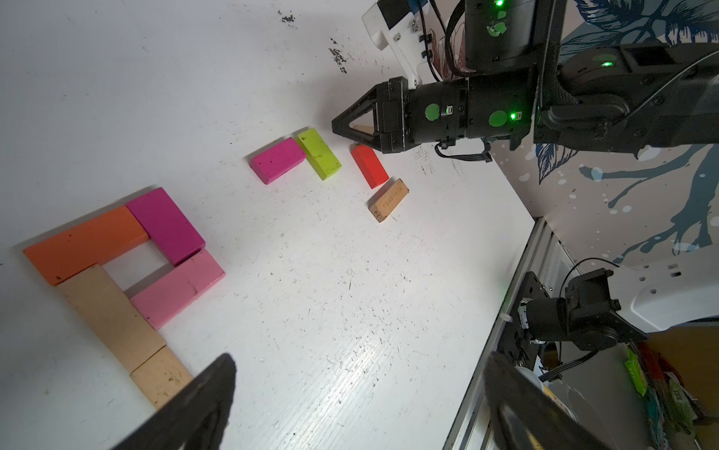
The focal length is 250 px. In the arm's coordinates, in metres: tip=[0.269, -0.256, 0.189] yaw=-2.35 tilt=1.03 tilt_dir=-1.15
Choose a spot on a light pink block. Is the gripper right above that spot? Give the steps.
Light pink block: pixel (168, 296)
Spot straight below the gripper: (260, 357)
Gap right in the picture ≈ -0.080 m
Gap up in the picture ≈ 0.042 m
Picture right, in the arm's axes = (cos(yaw), sin(yaw)) = (cos(-2.35), sin(-2.35)) = (-0.703, -0.711)
Picture up, in the arm's axes = (-sin(yaw), cos(yaw)) = (0.711, -0.703)
Move = gap right × picture right + gap up × picture up = -0.080 × (-0.703, -0.711) + 0.042 × (0.711, -0.703) = (0.086, 0.027) m
New position = tip + move = (0.269, -0.256) + (0.086, 0.027) = (0.355, -0.229) m
Length of the move = √(0.086² + 0.027²) = 0.090 m
Lined up (within 0.02 m)? 0.090 ≥ 0.02, so no
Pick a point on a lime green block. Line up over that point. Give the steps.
Lime green block: pixel (320, 156)
Spot straight below the gripper: (260, 357)
Gap right in the picture ≈ 0.035 m
Gap up in the picture ≈ 0.212 m
Picture right, in the arm's axes = (cos(yaw), sin(yaw)) = (cos(-2.35), sin(-2.35)) = (-0.703, -0.711)
Picture up, in the arm's axes = (-sin(yaw), cos(yaw)) = (0.711, -0.703)
Move = gap right × picture right + gap up × picture up = 0.035 × (-0.703, -0.711) + 0.212 × (0.711, -0.703) = (0.126, -0.174) m
New position = tip + move = (0.269, -0.256) + (0.126, -0.174) = (0.395, -0.430) m
Length of the move = √(0.126² + (-0.174)²) = 0.215 m
Lined up to begin with (within 0.02 m)? 0.215 ≥ 0.02, so no
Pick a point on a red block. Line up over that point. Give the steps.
Red block: pixel (373, 164)
Spot straight below the gripper: (260, 357)
Gap right in the picture ≈ 0.116 m
Gap up in the picture ≈ 0.233 m
Picture right, in the arm's axes = (cos(yaw), sin(yaw)) = (cos(-2.35), sin(-2.35)) = (-0.703, -0.711)
Picture up, in the arm's axes = (-sin(yaw), cos(yaw)) = (0.711, -0.703)
Move = gap right × picture right + gap up × picture up = 0.116 × (-0.703, -0.711) + 0.233 × (0.711, -0.703) = (0.084, -0.246) m
New position = tip + move = (0.269, -0.256) + (0.084, -0.246) = (0.353, -0.502) m
Length of the move = √(0.084² + (-0.246)²) = 0.260 m
Lined up to begin with (within 0.02 m)? 0.260 ≥ 0.02, so no
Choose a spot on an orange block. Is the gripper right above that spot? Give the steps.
Orange block: pixel (93, 242)
Spot straight below the gripper: (260, 357)
Gap right in the picture ≈ -0.135 m
Gap up in the picture ≈ 0.073 m
Picture right, in the arm's axes = (cos(yaw), sin(yaw)) = (cos(-2.35), sin(-2.35)) = (-0.703, -0.711)
Picture up, in the arm's axes = (-sin(yaw), cos(yaw)) = (0.711, -0.703)
Move = gap right × picture right + gap up × picture up = -0.135 × (-0.703, -0.711) + 0.073 × (0.711, -0.703) = (0.147, 0.045) m
New position = tip + move = (0.269, -0.256) + (0.147, 0.045) = (0.416, -0.211) m
Length of the move = √(0.147² + 0.045²) = 0.154 m
Lined up (within 0.02 m)? 0.154 ≥ 0.02, so no
